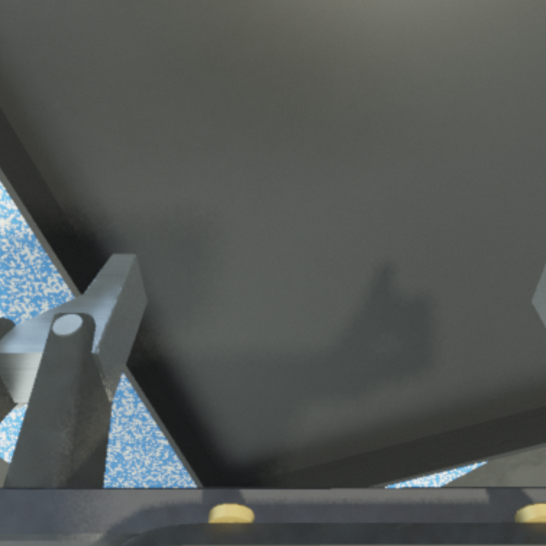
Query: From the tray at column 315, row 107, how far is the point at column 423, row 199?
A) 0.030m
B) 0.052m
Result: B
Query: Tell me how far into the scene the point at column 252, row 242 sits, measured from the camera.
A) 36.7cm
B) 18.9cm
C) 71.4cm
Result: B
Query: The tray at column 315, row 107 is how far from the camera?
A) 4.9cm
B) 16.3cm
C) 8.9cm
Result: B
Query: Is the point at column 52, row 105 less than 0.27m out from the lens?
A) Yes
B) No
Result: A
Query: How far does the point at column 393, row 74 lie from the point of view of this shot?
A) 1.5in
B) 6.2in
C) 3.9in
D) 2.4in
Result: B
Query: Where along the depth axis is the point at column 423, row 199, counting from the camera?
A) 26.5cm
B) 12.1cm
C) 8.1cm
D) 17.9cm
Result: D
